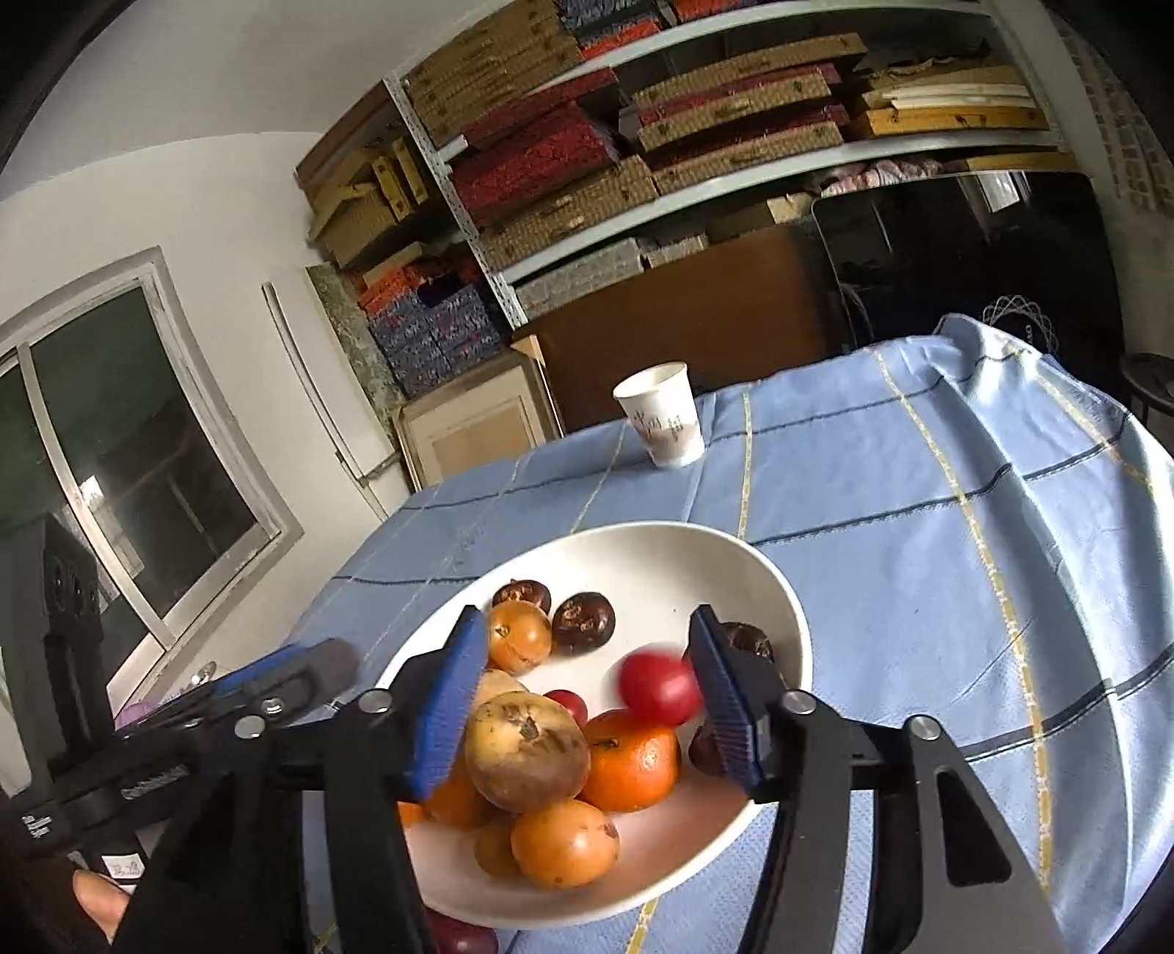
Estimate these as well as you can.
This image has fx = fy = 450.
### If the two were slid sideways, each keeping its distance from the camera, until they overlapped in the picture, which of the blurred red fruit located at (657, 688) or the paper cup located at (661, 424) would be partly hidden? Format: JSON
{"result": "the paper cup"}

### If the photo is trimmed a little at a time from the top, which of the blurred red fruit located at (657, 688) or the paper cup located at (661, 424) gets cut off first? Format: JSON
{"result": "the paper cup"}

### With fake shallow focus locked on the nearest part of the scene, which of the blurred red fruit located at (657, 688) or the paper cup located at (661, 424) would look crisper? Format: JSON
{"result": "the blurred red fruit"}

